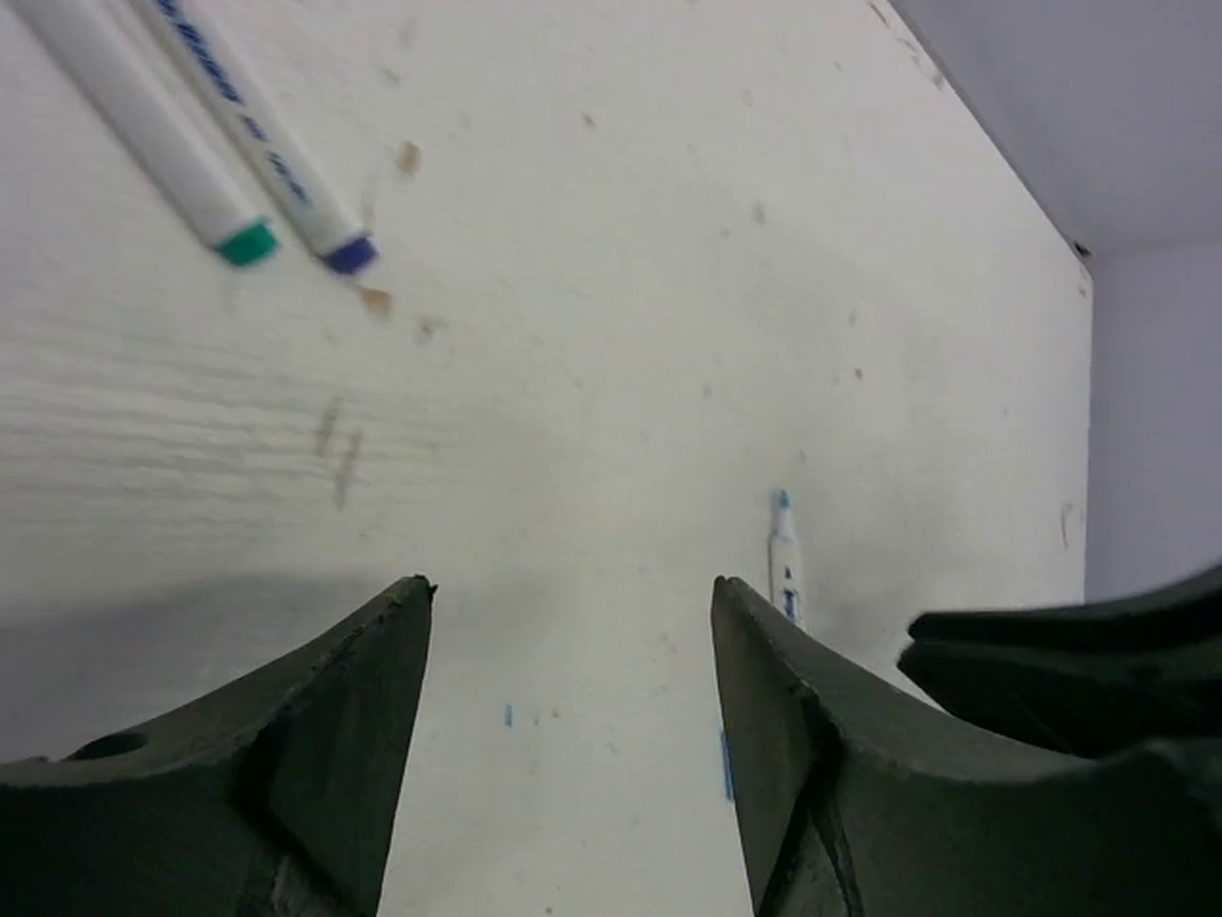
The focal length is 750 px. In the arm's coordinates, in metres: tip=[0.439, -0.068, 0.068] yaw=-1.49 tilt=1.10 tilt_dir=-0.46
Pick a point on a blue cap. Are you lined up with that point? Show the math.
Blue cap: at (354, 253)
Where the gripper would land if lowered straight down: (422, 564)
Error right in the image ≈ -0.025 m
Error up in the image ≈ 0.072 m
Image right, in the arm's axes = (cos(yaw), sin(yaw)) = (cos(-1.49), sin(-1.49)) = (0.081, -0.997)
Image up, in the arm's axes = (-sin(yaw), cos(yaw)) = (0.997, 0.081)
Move = error right * image right + error up * image up = -0.025 * (0.081, -0.997) + 0.072 * (0.997, 0.081) = (0.070, 0.031) m
New position = tip + move = (0.439, -0.068) + (0.070, 0.031) = (0.509, -0.037) m
Distance to move = sqrt(0.070^2 + 0.031^2) = 0.077 m
Lined up (within 0.02 m)? 0.077 >= 0.02, so no
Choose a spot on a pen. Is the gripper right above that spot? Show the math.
Pen: at (79, 33)
Where the gripper would land if lowered straight down: (422, 564)
Error right in the image ≈ -0.076 m
Error up in the image ≈ 0.100 m
Image right, in the arm's axes = (cos(yaw), sin(yaw)) = (cos(-1.49), sin(-1.49)) = (0.081, -0.997)
Image up, in the arm's axes = (-sin(yaw), cos(yaw)) = (0.997, 0.081)
Move = error right * image right + error up * image up = -0.076 * (0.081, -0.997) + 0.100 * (0.997, 0.081) = (0.094, 0.084) m
New position = tip + move = (0.439, -0.068) + (0.094, 0.084) = (0.533, 0.016) m
Distance to move = sqrt(0.094^2 + 0.084^2) = 0.126 m
Lined up (within 0.02 m)? 0.126 >= 0.02, so no
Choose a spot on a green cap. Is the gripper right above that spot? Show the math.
Green cap: at (252, 243)
Where the gripper would land if lowered straight down: (422, 564)
Error right in the image ≈ -0.047 m
Error up in the image ≈ 0.070 m
Image right, in the arm's axes = (cos(yaw), sin(yaw)) = (cos(-1.49), sin(-1.49)) = (0.081, -0.997)
Image up, in the arm's axes = (-sin(yaw), cos(yaw)) = (0.997, 0.081)
Move = error right * image right + error up * image up = -0.047 * (0.081, -0.997) + 0.070 * (0.997, 0.081) = (0.066, 0.053) m
New position = tip + move = (0.439, -0.068) + (0.066, 0.053) = (0.505, -0.015) m
Distance to move = sqrt(0.066^2 + 0.053^2) = 0.085 m
Lined up (within 0.02 m)? 0.085 >= 0.02, so no
